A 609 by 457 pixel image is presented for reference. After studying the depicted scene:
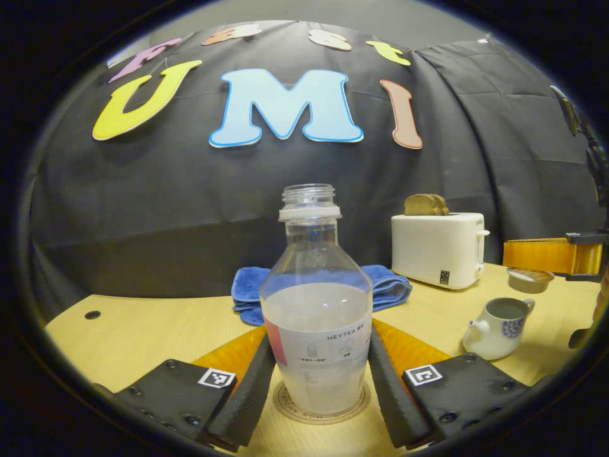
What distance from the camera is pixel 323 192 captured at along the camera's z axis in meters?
0.10

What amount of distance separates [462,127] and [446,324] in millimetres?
834

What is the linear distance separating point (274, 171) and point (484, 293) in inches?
22.53

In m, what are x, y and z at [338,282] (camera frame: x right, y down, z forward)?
(0.016, 0.029, 0.092)

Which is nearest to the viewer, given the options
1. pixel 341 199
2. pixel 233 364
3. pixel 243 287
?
pixel 233 364

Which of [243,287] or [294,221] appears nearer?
[294,221]

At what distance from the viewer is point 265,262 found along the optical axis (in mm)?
464

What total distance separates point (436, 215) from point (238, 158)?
0.48 m

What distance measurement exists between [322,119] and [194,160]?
34.9cm

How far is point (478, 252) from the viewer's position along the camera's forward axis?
0.31 m

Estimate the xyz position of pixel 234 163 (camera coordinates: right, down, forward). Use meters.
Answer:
(-0.166, -0.173, 0.434)

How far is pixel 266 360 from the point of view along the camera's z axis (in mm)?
93

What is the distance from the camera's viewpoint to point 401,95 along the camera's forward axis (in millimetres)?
512

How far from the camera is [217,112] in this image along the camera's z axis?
40.9 cm

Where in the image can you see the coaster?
(287,406)

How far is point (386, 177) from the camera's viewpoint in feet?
1.69

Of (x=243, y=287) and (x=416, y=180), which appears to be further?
(x=416, y=180)

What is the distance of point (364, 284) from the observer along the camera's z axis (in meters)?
0.10
